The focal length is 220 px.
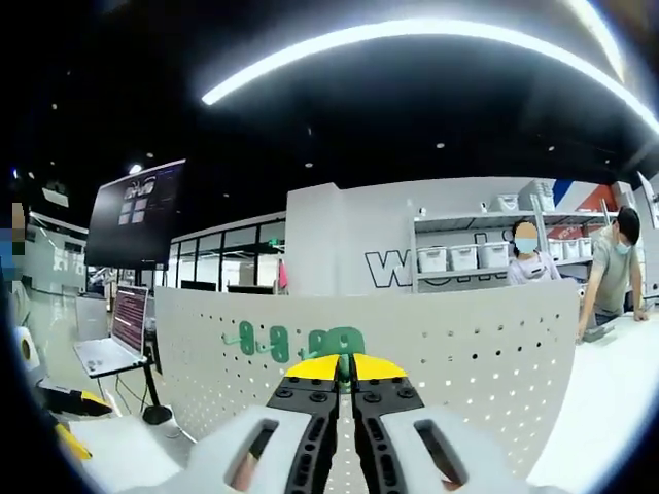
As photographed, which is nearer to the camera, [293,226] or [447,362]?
[447,362]

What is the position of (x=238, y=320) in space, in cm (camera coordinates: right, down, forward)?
(-13.3, 8.7, 24.8)

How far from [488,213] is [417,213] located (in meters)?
0.828

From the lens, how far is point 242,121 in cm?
182.1

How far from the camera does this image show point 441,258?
1.945 meters

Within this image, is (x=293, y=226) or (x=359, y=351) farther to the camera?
(x=293, y=226)

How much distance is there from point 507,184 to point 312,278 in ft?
9.828

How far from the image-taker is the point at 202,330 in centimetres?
27.1

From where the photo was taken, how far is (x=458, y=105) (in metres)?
1.528

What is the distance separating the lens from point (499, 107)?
138.0cm

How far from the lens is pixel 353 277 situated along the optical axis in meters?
2.730

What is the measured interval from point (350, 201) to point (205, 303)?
9.223 ft

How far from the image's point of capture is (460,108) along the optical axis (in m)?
1.559

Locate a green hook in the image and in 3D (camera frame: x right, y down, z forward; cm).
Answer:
(345, 377), at (0.2, 6.6, 10.2)

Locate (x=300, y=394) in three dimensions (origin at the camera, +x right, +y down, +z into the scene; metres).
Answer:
(-0.015, 0.051, 0.065)

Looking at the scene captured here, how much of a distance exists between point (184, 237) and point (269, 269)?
2.761 meters

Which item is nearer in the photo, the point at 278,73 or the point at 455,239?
the point at 278,73

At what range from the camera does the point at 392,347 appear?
0.188 meters
